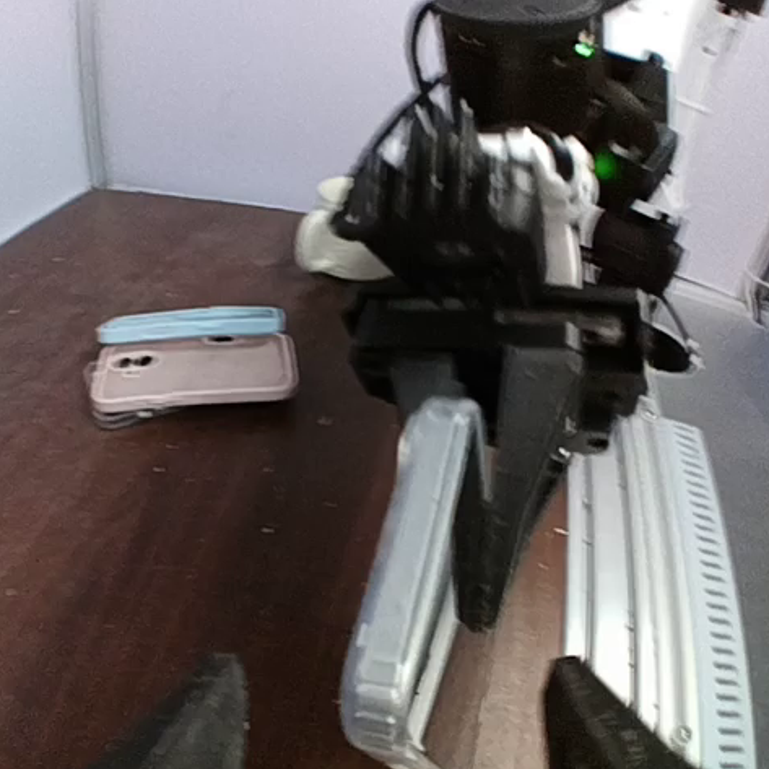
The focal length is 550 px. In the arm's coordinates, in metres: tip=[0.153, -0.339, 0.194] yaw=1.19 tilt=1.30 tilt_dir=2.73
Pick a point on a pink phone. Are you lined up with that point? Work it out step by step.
Pink phone: at (220, 369)
Going straight down, the gripper lands at: (393, 686)
Gap right in the picture ≈ -0.119 m
Gap up in the picture ≈ 0.289 m
Picture right, in the arm's axes = (cos(yaw), sin(yaw)) = (cos(1.19), sin(1.19)) = (0.372, 0.928)
Picture up, in the arm's axes = (-sin(yaw), cos(yaw)) = (-0.928, 0.372)
Move = gap right × picture right + gap up × picture up = -0.119 × (0.372, 0.928) + 0.289 × (-0.928, 0.372) = (-0.312, -0.003) m
Target = tip + move = (0.153, -0.339) + (-0.312, -0.003) = (-0.159, -0.342) m
Distance to move = √((-0.312)² + (-0.003)²) = 0.312 m
Lined up (within 0.02 m)? 0.312 ≥ 0.02, so no
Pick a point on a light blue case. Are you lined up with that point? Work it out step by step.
Light blue case: at (220, 321)
Going straight down, the gripper lands at: (393, 686)
Gap right in the picture ≈ -0.132 m
Gap up in the picture ≈ 0.339 m
Picture right, in the arm's axes = (cos(yaw), sin(yaw)) = (cos(1.19), sin(1.19)) = (0.372, 0.928)
Picture up, in the arm's axes = (-sin(yaw), cos(yaw)) = (-0.928, 0.372)
Move = gap right × picture right + gap up × picture up = -0.132 × (0.372, 0.928) + 0.339 × (-0.928, 0.372) = (-0.364, 0.004) m
Target = tip + move = (0.153, -0.339) + (-0.364, 0.004) = (-0.211, -0.335) m
Distance to move = √((-0.364)² + 0.004²) = 0.364 m
Lined up (within 0.02 m)? 0.364 ≥ 0.02, so no
